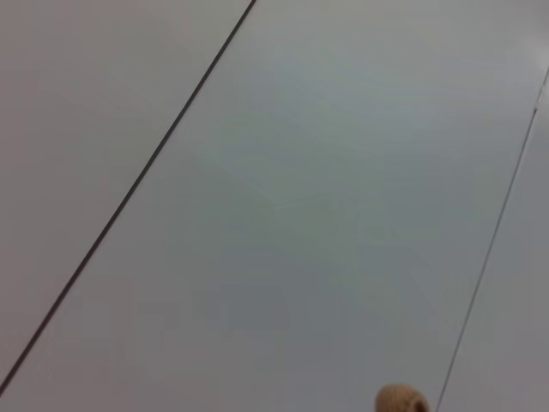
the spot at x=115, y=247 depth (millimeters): 349
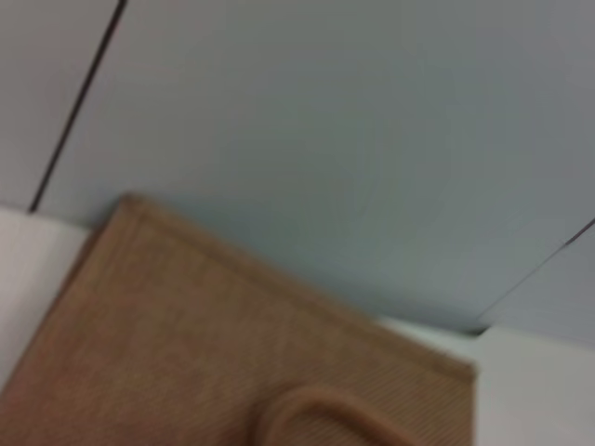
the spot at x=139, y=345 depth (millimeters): 339
